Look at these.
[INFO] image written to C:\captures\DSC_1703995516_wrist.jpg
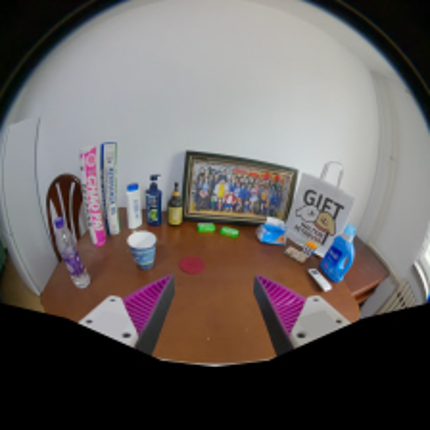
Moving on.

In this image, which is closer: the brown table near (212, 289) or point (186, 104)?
The closer one is the brown table near (212, 289).

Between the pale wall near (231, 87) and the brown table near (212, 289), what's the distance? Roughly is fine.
Straight line: 897 mm.

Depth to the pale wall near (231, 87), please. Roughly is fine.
665 mm.

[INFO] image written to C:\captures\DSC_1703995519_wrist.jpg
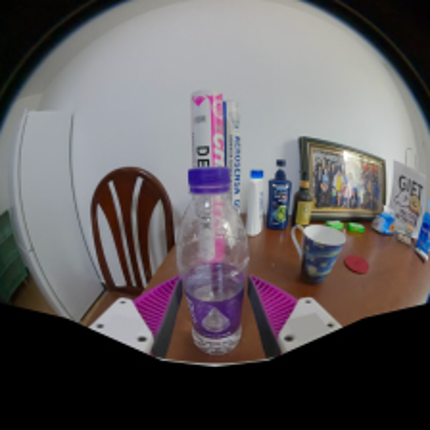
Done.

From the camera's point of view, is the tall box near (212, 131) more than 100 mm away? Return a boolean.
true

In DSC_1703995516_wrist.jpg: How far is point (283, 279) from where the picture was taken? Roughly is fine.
Depth: 555 mm.

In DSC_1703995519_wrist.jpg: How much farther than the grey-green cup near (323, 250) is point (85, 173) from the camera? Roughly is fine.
It's 476 mm deeper.

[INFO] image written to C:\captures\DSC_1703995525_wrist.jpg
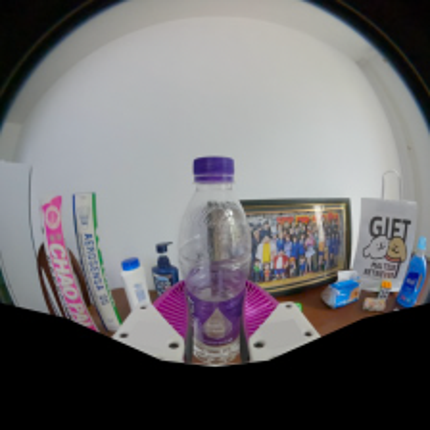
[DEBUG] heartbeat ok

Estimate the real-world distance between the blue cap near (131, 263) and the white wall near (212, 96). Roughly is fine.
Roughly 661 mm in a straight line.

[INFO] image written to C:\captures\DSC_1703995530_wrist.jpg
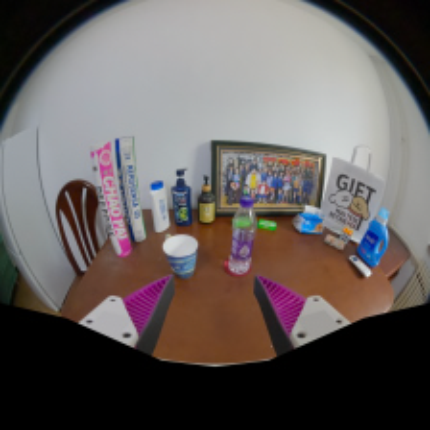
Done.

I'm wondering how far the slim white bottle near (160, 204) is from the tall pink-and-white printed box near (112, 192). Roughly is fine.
It comes to 215 mm.

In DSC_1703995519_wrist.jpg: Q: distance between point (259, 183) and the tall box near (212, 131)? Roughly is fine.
I'd say 241 mm.

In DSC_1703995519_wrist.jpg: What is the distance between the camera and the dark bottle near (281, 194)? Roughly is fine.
I'd say 510 mm.

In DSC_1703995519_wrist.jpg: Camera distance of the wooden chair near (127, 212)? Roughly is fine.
627 mm.

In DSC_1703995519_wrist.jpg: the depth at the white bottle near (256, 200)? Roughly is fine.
Roughly 488 mm.

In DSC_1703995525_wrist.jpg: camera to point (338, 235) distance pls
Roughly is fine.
Close to 547 mm.

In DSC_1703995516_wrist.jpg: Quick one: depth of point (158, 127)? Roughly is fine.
Estimated at 716 mm.

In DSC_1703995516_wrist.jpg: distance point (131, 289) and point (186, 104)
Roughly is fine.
My estimate is 813 mm.

